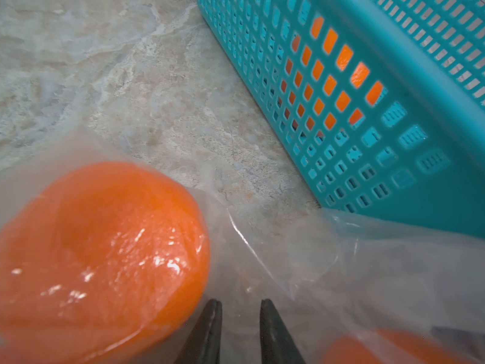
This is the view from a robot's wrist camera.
- the basket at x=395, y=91 lateral offset from the jaws: Right: 5.7 cm
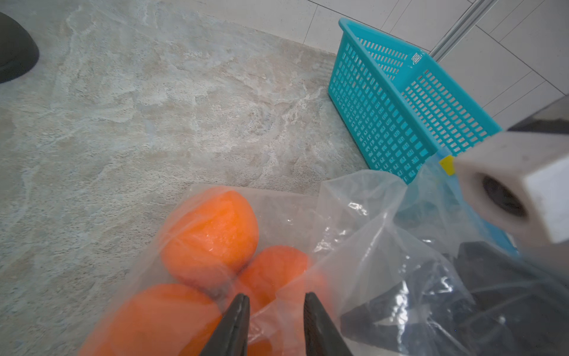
- the orange at x=212, y=235 lateral offset from the jaws: Left: 4.8 cm
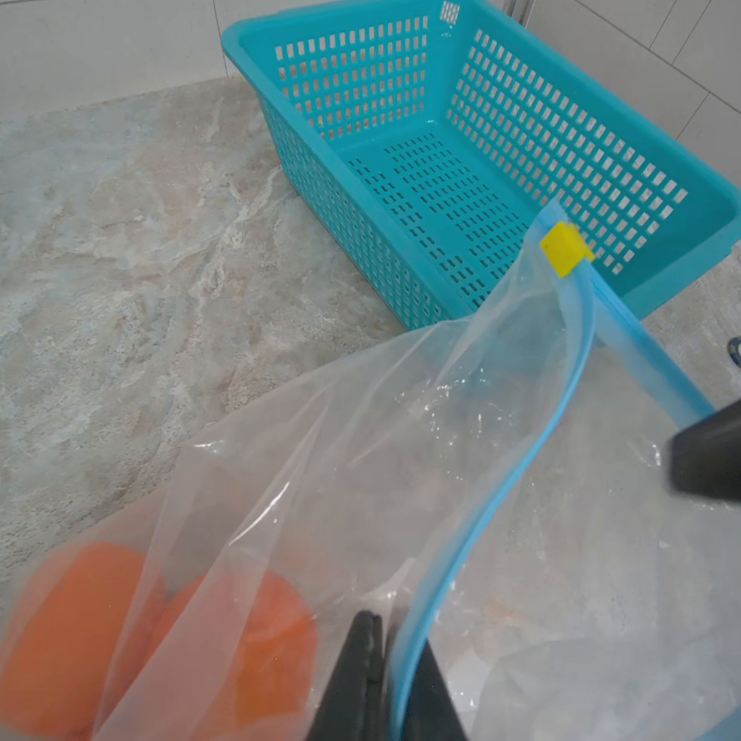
- the orange at x=64, y=700 lateral offset from the jaws: Left: 14.0 cm
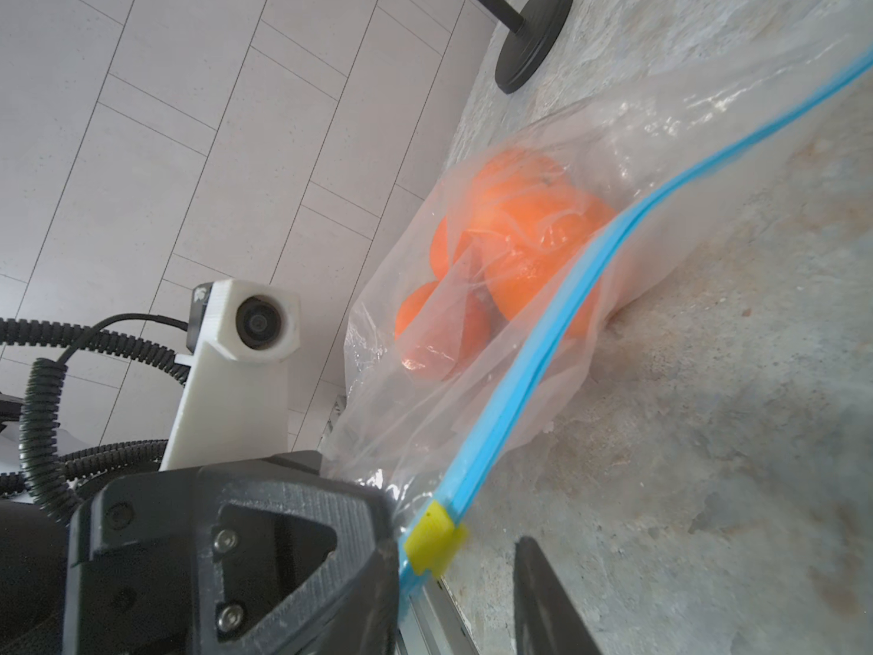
- the blocky yellow slider lateral offset from the jaws: Left: 0.5 cm
